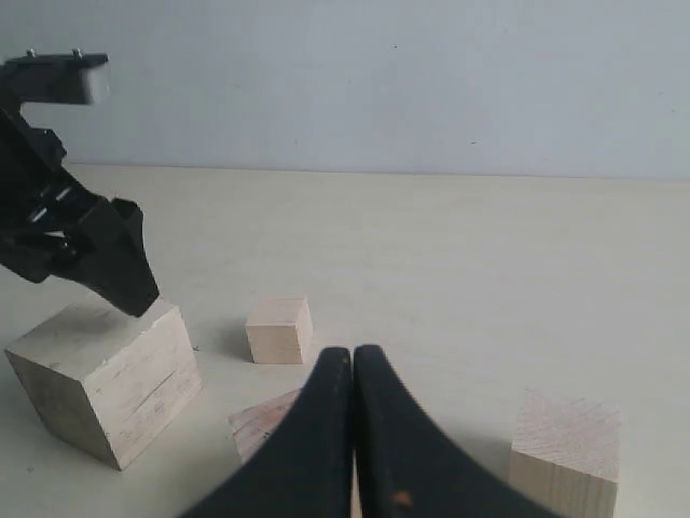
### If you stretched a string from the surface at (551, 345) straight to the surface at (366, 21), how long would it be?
0.439 m

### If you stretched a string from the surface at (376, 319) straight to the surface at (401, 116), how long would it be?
0.333 m

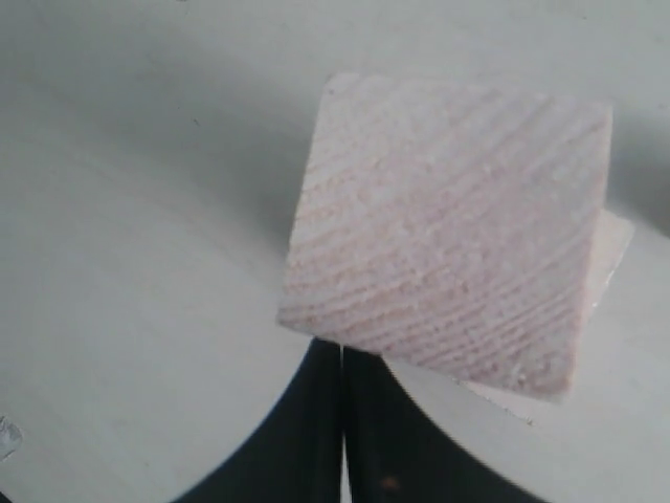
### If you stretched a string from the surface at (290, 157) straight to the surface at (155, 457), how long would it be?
0.186 m

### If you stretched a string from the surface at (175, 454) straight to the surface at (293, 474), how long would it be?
0.256 m

